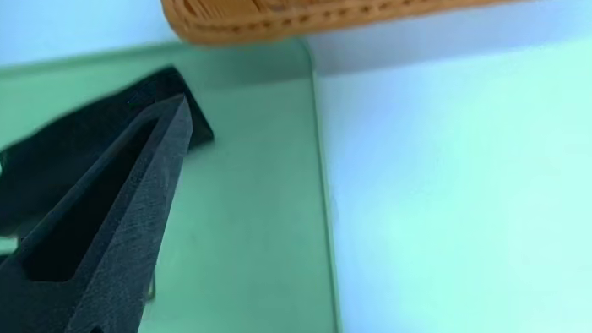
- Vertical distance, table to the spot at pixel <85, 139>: 1.5 inches.
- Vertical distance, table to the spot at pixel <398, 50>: 0.0 inches.
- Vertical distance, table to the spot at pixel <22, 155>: 1.4 inches.
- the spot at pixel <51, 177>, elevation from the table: 1.6 inches.
